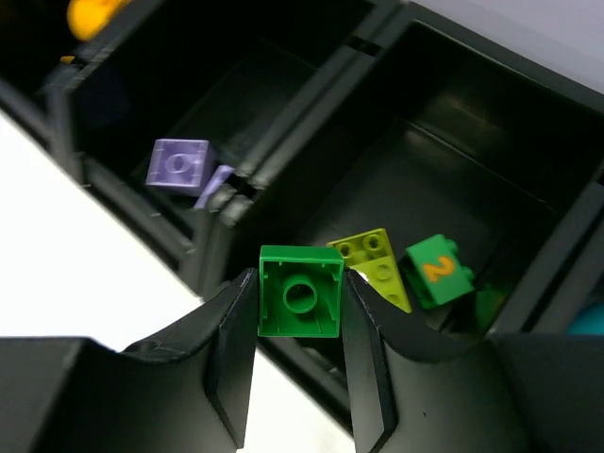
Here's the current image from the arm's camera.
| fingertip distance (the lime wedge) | 0.061 m |
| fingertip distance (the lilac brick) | 0.124 m |
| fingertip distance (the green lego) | 0.012 m |
